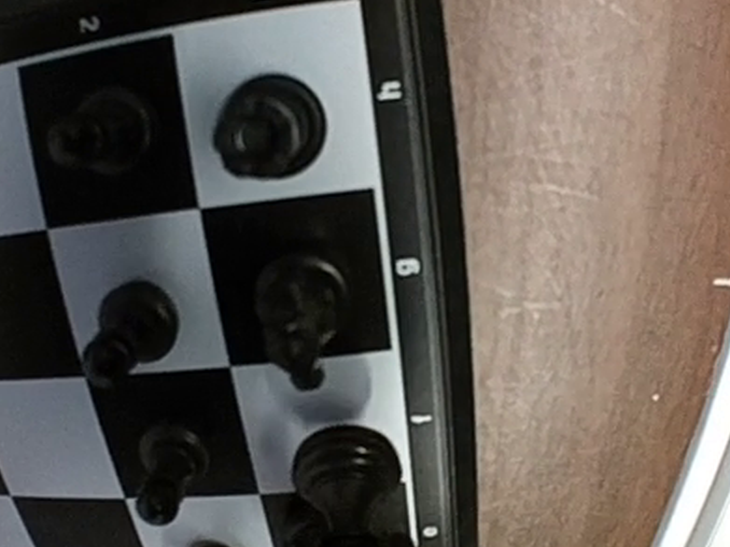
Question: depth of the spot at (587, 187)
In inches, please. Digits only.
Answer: 5.0

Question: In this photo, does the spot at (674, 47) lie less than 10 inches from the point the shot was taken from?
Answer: yes

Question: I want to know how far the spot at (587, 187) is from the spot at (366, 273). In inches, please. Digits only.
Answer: 2.0

